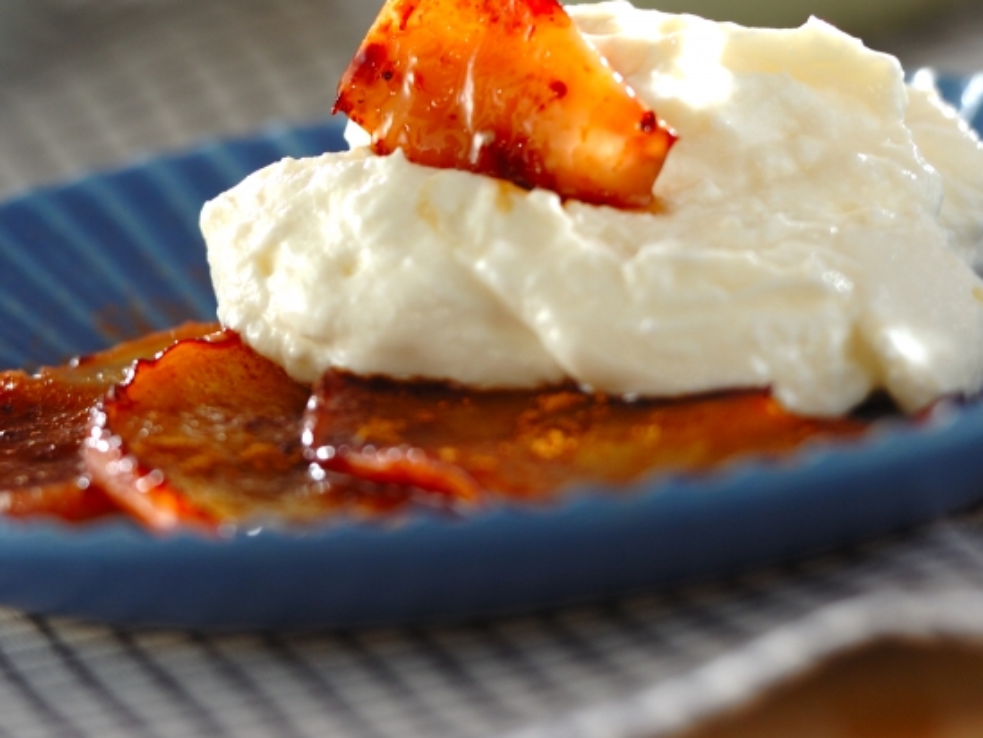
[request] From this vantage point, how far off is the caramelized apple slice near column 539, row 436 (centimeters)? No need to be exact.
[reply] 30 cm
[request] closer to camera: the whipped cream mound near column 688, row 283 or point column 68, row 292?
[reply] The whipped cream mound near column 688, row 283
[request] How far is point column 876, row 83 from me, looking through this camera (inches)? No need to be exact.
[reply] 13 in
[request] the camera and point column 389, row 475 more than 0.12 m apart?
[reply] Yes
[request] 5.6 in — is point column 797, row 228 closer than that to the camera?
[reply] No
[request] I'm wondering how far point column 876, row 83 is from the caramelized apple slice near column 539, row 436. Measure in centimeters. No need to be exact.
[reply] 7 cm
